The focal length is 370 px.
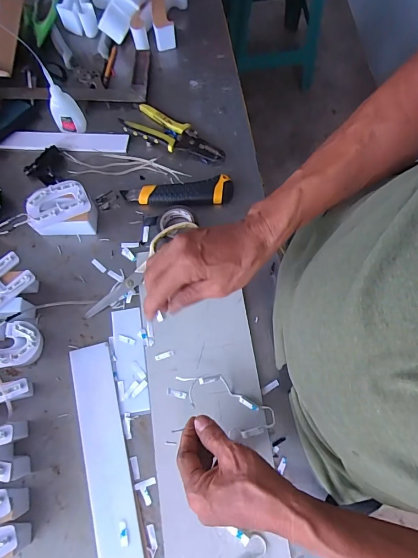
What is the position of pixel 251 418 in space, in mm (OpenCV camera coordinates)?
(52, 171, 453)

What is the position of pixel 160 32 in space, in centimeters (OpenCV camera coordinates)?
(-8.0, -40.5, 60.9)

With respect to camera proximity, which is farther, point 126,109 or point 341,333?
point 126,109

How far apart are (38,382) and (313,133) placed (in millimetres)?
1430

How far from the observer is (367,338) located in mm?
255

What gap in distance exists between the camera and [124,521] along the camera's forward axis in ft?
1.381

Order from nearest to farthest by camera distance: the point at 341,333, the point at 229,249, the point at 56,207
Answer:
the point at 341,333
the point at 229,249
the point at 56,207

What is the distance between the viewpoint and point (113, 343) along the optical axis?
49.0 centimetres

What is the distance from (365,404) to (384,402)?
1.4 centimetres

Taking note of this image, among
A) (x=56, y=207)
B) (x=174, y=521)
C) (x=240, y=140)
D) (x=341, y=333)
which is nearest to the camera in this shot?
(x=341, y=333)

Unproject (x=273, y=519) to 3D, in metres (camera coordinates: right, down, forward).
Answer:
(0.054, 0.204, 0.314)

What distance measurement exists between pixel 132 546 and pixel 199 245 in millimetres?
347

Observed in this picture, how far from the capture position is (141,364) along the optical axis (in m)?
0.478

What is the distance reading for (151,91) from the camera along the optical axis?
611mm

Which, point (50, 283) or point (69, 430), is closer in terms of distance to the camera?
point (69, 430)

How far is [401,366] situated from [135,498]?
1.142ft

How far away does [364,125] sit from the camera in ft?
1.134

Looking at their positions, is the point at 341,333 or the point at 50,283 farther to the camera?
the point at 50,283

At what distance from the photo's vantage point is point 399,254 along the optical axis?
0.837ft

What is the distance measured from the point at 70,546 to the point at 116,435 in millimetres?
126

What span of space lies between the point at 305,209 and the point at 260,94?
1335 mm

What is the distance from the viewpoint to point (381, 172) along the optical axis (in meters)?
0.359

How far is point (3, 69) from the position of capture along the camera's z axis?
0.559 meters
